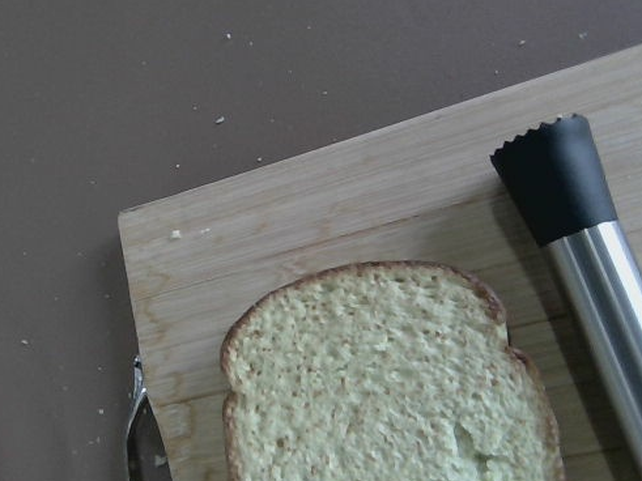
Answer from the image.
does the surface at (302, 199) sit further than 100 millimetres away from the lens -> Yep
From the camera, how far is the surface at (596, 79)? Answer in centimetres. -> 22.3 centimetres
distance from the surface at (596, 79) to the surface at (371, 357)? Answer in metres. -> 0.129 metres
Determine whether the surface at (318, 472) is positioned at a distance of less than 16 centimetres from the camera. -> Nope
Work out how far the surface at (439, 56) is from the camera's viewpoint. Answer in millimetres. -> 257 millimetres
